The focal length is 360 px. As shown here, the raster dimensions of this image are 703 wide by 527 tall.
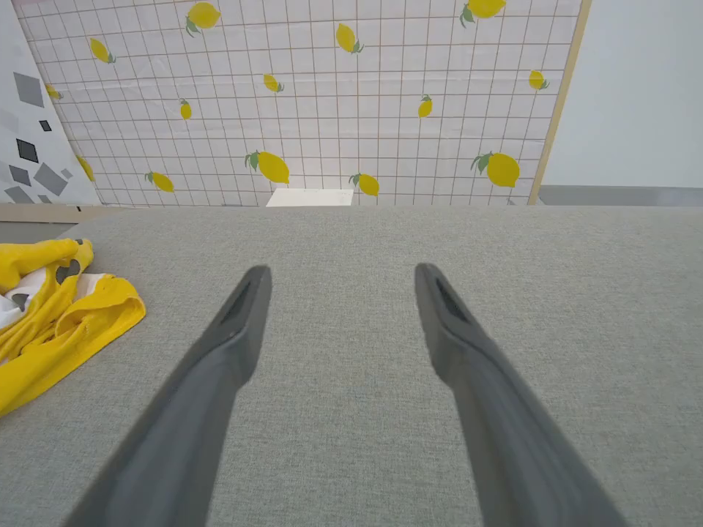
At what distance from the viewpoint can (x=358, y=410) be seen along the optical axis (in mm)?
221

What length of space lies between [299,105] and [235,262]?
60.3cm

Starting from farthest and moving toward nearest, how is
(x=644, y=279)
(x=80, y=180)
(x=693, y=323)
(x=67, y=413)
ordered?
(x=80, y=180) > (x=644, y=279) > (x=693, y=323) > (x=67, y=413)

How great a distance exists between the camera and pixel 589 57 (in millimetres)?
878

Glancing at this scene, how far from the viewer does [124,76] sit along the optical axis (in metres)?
0.79

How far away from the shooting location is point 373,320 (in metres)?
0.28

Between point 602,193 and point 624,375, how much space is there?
107.5 cm

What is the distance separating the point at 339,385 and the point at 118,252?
29.1 centimetres

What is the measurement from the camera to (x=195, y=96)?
0.81 metres

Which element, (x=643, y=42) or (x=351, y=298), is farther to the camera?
(x=643, y=42)

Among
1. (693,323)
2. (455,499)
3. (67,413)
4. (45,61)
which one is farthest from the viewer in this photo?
(45,61)

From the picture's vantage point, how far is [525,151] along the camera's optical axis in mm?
854

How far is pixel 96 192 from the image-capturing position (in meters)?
0.99

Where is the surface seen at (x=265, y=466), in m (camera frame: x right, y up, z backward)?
(-0.048, -0.113, -0.198)

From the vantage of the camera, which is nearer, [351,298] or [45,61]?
[351,298]

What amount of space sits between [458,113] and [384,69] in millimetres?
194

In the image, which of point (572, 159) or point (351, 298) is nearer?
point (351, 298)

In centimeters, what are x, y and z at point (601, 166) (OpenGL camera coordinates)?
(72.3, 28.2, -104.8)

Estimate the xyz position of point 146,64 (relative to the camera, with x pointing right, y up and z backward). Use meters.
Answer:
(-0.478, 0.464, -0.772)

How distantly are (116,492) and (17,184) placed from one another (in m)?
1.39

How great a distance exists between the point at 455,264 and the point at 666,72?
1.01 m

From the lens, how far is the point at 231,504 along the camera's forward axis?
0.18 m

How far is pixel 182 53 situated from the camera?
756mm
